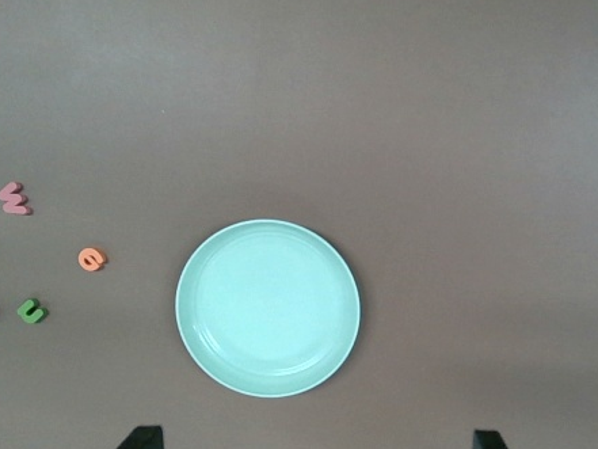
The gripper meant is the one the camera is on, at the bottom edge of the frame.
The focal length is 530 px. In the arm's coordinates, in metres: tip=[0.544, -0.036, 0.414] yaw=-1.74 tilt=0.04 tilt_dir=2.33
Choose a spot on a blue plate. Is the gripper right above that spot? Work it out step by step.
Blue plate: at (267, 299)
Where the gripper would land: (351, 249)
Gap right in the image ≈ -0.094 m
Gap up in the image ≈ -0.055 m
Image right, in the arm's axes = (cos(yaw), sin(yaw)) = (cos(-1.74), sin(-1.74)) = (-0.168, -0.986)
Image up, in the arm's axes = (-sin(yaw), cos(yaw)) = (0.986, -0.168)
Move = gap right × image right + gap up × image up = -0.094 × (-0.168, -0.986) + (-0.055) × (0.986, -0.168) = (-0.038, 0.102) m
Target = tip + move = (0.544, -0.036) + (-0.038, 0.102) = (0.506, 0.066) m
Length of the move = √((-0.038)² + 0.102²) = 0.109 m
Lined up (within 0.02 m)? 0.109 ≥ 0.02, so no
